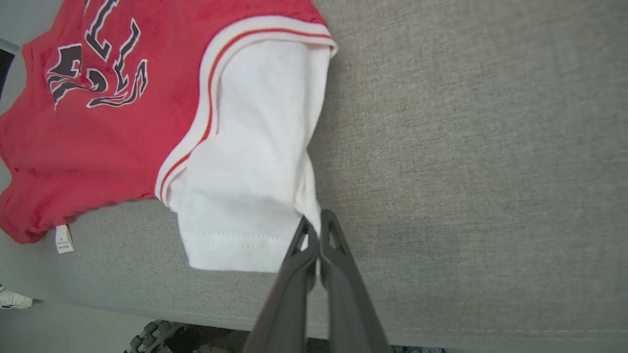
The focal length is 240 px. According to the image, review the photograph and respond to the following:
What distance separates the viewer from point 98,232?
0.215 metres

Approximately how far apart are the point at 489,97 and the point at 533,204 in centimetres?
5.0

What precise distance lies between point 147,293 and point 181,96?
16.1cm

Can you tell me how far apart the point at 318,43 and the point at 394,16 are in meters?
0.042

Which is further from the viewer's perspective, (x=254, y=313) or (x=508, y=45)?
(x=254, y=313)

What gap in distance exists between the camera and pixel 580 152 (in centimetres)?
9.2

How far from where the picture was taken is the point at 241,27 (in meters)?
0.104

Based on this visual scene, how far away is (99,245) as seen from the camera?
0.216m

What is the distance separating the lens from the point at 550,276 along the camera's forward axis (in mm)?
99

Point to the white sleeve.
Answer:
(245,161)

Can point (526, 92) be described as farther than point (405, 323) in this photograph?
No

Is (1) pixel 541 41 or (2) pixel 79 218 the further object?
(2) pixel 79 218

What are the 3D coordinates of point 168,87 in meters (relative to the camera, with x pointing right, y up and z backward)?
(-0.097, 0.059, -0.160)

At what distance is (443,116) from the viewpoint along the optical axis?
0.363 ft

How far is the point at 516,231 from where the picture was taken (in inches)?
4.04

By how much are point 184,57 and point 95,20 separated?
4.69 inches

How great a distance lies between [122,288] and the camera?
20.6 centimetres

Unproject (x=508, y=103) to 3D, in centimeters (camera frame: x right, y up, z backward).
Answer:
(8.4, 3.1, -10.1)
